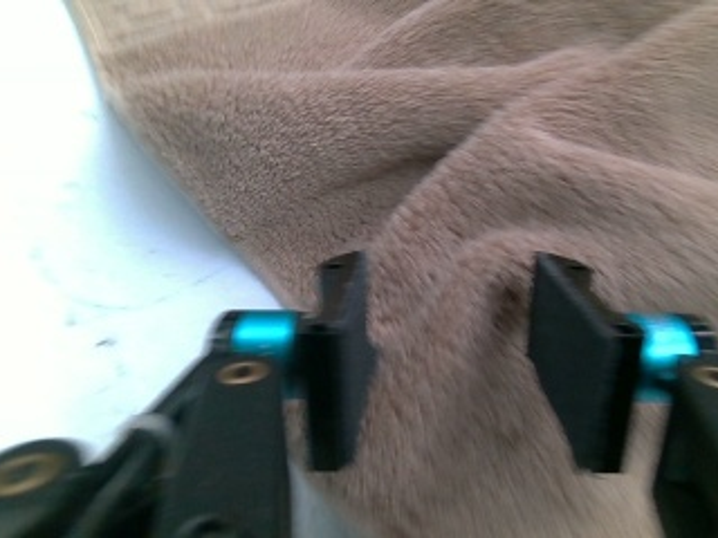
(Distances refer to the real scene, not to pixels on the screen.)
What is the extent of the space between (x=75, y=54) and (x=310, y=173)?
129 millimetres

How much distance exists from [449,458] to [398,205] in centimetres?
8.0

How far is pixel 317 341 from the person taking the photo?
3.01 inches

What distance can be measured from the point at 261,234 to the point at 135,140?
6.8 cm

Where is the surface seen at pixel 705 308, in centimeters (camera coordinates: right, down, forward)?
(8.2, 0.9, 10.8)

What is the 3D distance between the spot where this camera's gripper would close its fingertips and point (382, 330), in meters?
0.019

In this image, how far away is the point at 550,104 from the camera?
14.6 centimetres

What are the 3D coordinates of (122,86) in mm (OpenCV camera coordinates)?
(-89, -69, 191)

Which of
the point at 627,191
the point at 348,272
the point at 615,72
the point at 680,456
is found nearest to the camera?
the point at 680,456

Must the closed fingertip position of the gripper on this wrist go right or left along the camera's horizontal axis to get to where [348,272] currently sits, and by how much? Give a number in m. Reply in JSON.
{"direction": "left", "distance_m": 0.022}

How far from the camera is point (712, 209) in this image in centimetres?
11.0

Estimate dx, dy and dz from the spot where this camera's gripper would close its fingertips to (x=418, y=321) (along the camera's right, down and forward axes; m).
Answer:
(-0.005, 0.006, 0.008)

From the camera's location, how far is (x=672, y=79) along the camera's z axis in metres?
0.148

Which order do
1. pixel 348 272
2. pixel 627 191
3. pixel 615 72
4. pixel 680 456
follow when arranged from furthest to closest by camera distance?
1. pixel 615 72
2. pixel 627 191
3. pixel 348 272
4. pixel 680 456

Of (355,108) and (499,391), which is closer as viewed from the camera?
(499,391)

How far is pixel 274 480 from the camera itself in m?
0.054

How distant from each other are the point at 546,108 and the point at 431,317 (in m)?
0.078

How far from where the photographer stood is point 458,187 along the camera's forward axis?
0.446 ft

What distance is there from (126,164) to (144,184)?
12mm

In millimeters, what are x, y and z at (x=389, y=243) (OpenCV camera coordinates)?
(9, -7, 134)

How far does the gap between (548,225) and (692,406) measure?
7.6cm

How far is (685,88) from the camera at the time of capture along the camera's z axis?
0.488 feet

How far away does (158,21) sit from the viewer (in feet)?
0.720

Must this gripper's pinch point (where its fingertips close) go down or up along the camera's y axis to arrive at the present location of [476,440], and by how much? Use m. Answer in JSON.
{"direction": "down", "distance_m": 0.029}

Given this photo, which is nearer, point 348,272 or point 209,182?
point 348,272

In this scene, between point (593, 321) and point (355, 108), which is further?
point (355, 108)

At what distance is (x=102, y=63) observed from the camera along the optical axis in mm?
207
